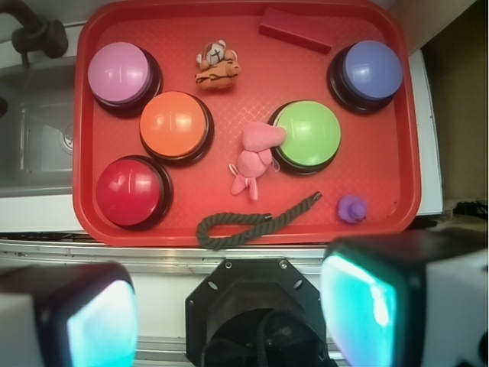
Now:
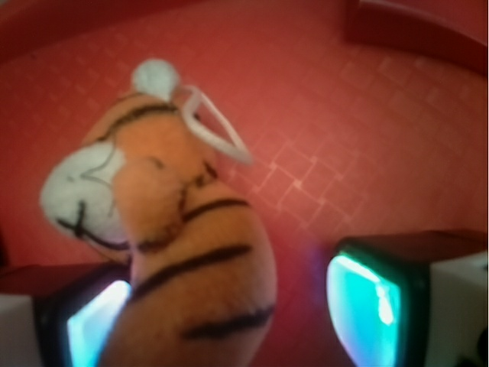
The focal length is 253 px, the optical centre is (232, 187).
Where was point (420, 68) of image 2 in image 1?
[275, 42]
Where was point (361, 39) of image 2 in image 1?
[262, 34]
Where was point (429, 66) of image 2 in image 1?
[278, 42]
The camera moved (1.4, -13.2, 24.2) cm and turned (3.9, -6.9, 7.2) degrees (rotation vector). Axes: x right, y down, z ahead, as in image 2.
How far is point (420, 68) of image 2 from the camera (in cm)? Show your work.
In image 1: (275, 42)
Lens distortion: too large to triangulate
Depth ≈ 7.0 cm
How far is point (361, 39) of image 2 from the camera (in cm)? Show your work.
In image 1: (262, 34)
Lens distortion: too large to triangulate
Depth ≈ 7.3 cm
